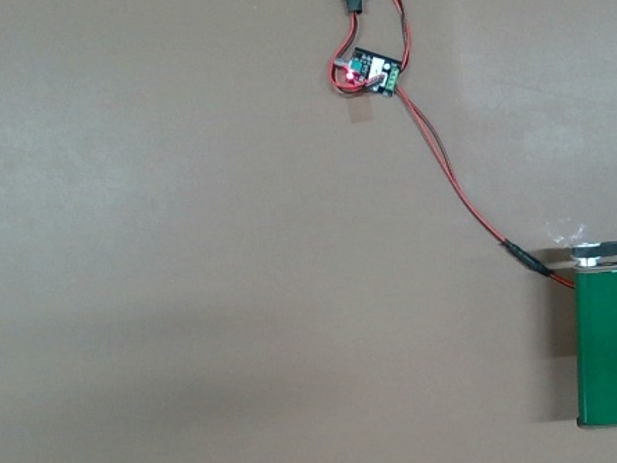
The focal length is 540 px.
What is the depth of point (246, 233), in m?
0.557
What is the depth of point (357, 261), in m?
0.561
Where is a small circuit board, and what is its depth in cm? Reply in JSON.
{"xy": [376, 70], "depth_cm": 52.6}
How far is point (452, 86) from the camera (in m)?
0.536
